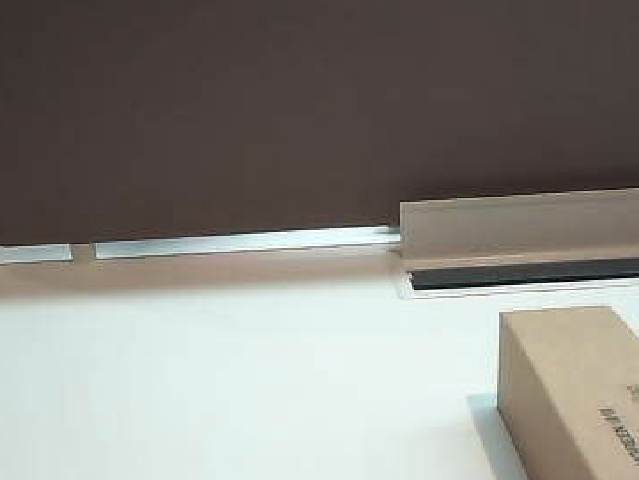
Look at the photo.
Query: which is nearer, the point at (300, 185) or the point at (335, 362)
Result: the point at (335, 362)
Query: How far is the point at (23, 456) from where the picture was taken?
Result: about 471 mm
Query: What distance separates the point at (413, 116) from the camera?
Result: about 761 mm
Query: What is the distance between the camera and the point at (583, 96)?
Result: about 760 mm
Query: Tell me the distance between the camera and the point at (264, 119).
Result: about 758 mm
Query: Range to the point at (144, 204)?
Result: about 788 mm
